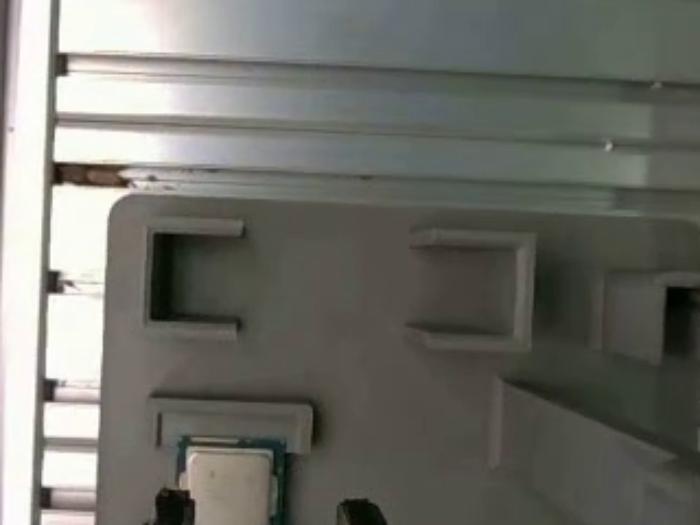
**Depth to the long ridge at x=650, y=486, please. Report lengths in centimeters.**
19.9

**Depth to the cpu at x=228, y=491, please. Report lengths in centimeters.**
29.7

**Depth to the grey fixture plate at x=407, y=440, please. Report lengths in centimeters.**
31.9

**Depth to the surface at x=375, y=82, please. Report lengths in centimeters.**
32.4

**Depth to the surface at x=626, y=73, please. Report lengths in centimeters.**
33.7

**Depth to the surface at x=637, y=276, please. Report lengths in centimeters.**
30.6

